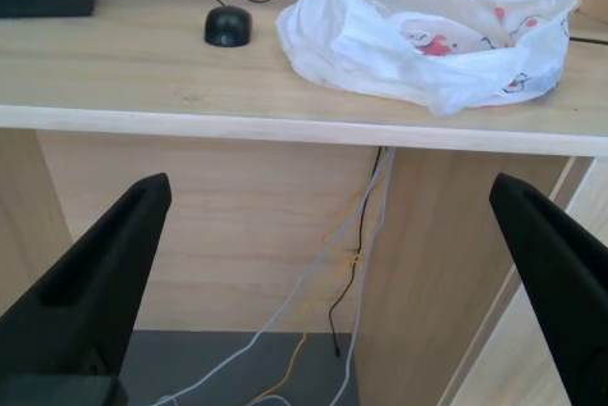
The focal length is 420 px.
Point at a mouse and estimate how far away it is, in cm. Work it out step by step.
Pixel: (228, 28)
Opposite edges: (205, 26), (251, 26)
Size in the image = 251 - 205 = 46 px
Real size ≈ 4.9 cm
Depth = focal length · real size / size in the image = 420 · 4.9 / 46 = 44.7 cm
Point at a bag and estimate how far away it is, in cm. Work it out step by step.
Pixel: (440, 36)
Opposite edges: (280, 40), (567, 40)
Size in the image = 567 - 280 = 287 px
Real size ≈ 27.6 cm
Depth = focal length · real size / size in the image = 420 · 27.6 / 287 = 40.4 cm
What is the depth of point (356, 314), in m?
1.123
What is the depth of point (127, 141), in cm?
82.1
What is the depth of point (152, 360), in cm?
111.2
